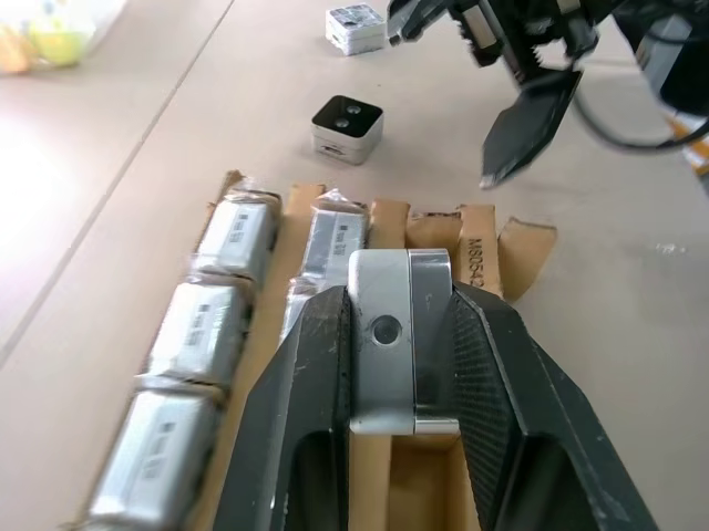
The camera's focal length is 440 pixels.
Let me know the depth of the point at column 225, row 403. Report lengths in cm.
The depth is 16.0cm.
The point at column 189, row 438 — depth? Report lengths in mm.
Looks like 144mm.
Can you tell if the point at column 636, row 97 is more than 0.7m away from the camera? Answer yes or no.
no
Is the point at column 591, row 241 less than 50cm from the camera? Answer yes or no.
yes
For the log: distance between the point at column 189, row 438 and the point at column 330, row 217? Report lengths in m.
My estimate is 0.107m.
